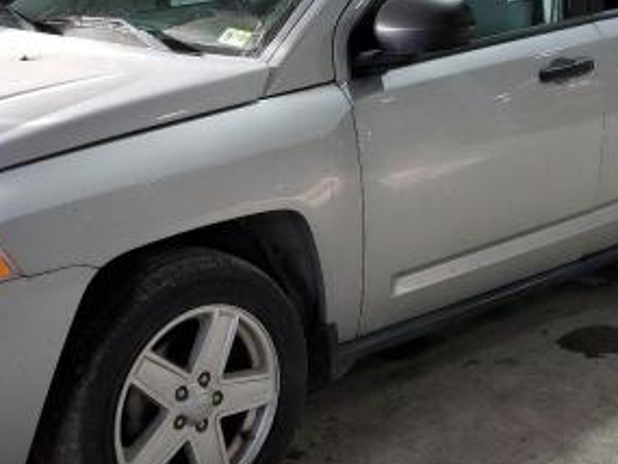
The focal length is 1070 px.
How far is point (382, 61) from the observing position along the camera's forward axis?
8.64ft

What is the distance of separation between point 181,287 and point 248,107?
1.49 ft

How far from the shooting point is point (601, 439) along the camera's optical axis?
304 cm

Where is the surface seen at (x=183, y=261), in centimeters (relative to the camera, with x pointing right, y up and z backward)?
(-27, -6, -233)

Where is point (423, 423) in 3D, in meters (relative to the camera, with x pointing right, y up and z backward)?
(0.32, -0.54, -3.11)

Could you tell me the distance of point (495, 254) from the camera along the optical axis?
306 centimetres

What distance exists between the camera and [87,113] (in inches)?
87.5

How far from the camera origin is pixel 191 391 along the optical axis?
7.88 feet

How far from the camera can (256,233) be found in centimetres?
255

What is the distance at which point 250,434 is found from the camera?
2.57 meters

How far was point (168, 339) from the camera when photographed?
241cm

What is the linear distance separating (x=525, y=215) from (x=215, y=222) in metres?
1.10

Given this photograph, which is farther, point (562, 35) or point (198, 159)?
point (562, 35)

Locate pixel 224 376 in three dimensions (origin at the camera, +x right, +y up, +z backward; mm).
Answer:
(-195, -329, -2472)

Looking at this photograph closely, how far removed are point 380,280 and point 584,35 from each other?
1017 millimetres

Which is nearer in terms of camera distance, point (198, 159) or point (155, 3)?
point (198, 159)

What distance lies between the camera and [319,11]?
2.57 metres

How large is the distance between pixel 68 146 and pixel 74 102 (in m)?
0.14

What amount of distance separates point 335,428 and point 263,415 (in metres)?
0.55

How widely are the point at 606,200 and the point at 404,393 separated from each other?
87 cm
